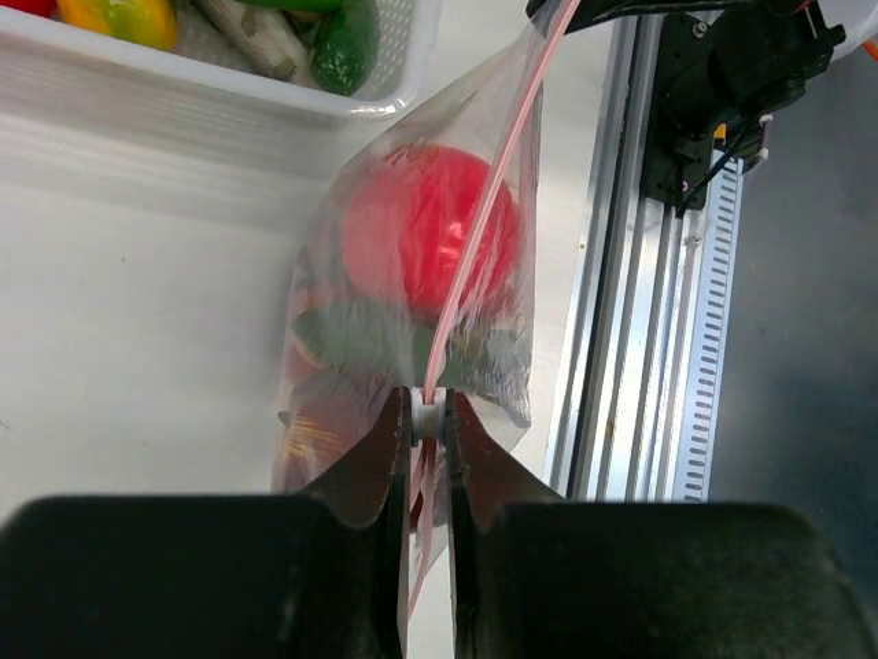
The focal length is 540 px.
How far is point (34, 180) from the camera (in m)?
0.37
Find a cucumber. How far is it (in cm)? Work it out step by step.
Position in the image: (346, 41)
Edge pixels: (314, 43), (376, 49)
Span in pixels = sqrt((376 - 314)^2 + (49 - 43)^2) = 62 px
True span ≈ 4.1 cm
Depth = focal length * true span / span in pixels = 540 * 4.1 / 62 = 35.7 cm
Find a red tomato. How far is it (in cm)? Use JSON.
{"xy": [406, 223], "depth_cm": 18.0}
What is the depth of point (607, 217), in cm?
50.0
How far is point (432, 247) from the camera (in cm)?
17.4
